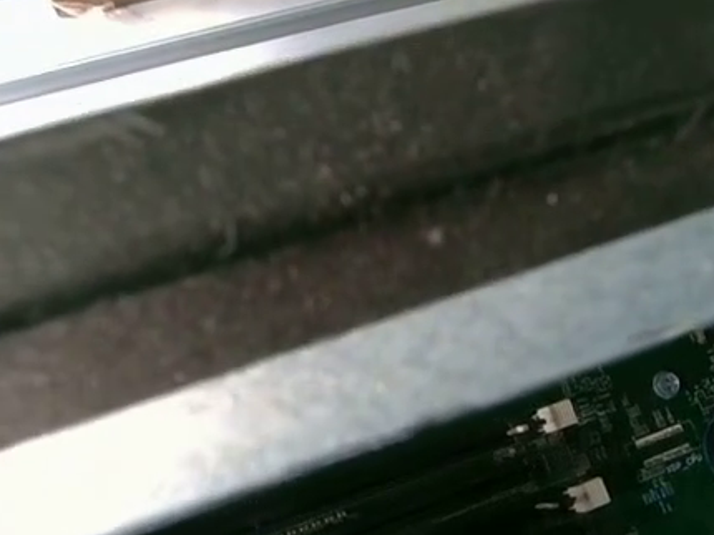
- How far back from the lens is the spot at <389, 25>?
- 240 millimetres
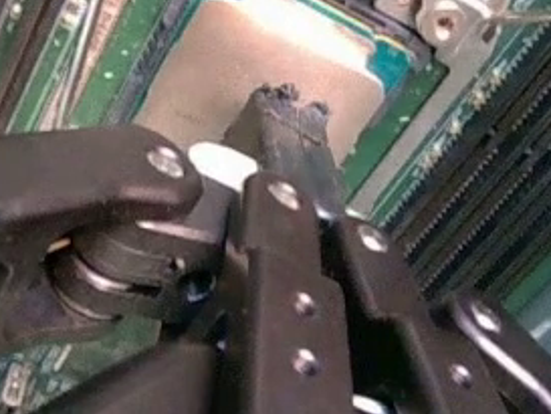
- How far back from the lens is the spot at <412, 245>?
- 195 millimetres
